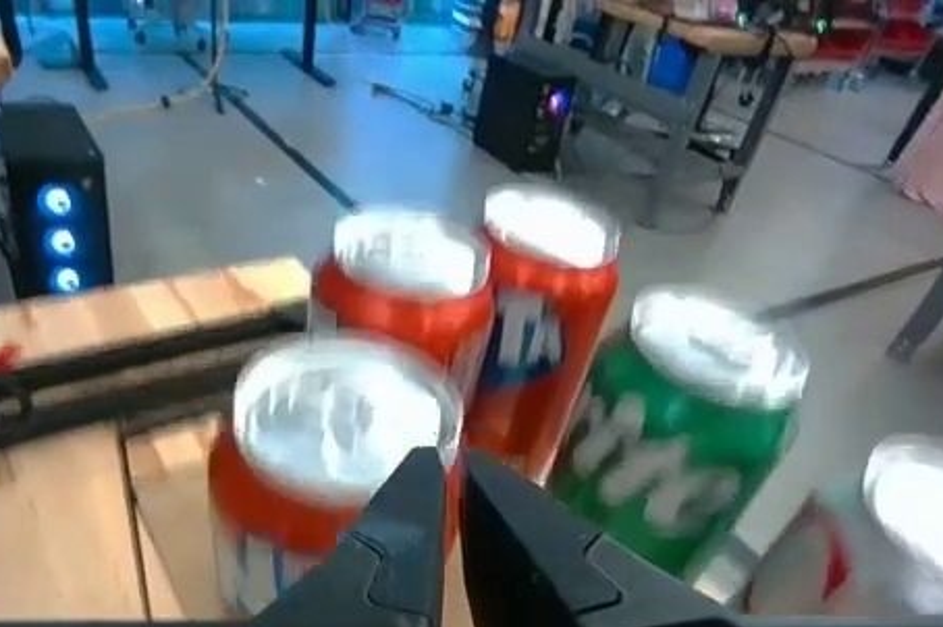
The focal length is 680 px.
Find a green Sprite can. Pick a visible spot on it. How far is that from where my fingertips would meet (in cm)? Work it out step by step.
Where the fingertips would meet: at (464, 482), depth ~ 10.9 cm
Green Sprite can: at (682, 428), depth ~ 19.3 cm
Forward = object depth - fingertip depth = 19.3 - 10.9 = 8.4 cm
Right of the fingertips ~ 7.1 cm
Down from the fingertips ~ -0.1 cm
Straight-line distance = sqrt(forward**2 + right**2 + down**2) = sqrt(8.4**2 + 7.1**2 + (-0.1)**2) = 11.0 cm
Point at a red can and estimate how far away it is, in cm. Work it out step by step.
Position in the image: (399, 287)
Opposite edges: (328, 255), (491, 323)
Apparent size = sqrt((491 - 328)**2 + (323 - 255)**2) = 177 px
Real size ~ 5.8 cm
Depth = focal length * real size / apparent size = 680 * 5.8 / 177 = 22.3 cm
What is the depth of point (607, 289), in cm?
25.6
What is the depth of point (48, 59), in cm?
376.7
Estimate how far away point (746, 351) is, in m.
0.199
